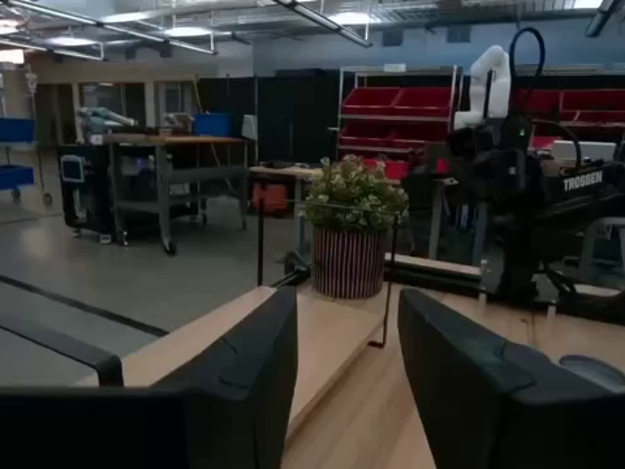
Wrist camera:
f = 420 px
**I'd like the distance from the camera to pixel x=129, y=74.
a. 337 cm
b. 485 cm**
b. 485 cm

**I'd like the distance from the camera to pixel x=561, y=358.
a. 44 cm
b. 12 cm
c. 23 cm**
a. 44 cm

**I'd like the distance from the camera to pixel x=315, y=184.
a. 240 cm
b. 131 cm
c. 72 cm**
c. 72 cm

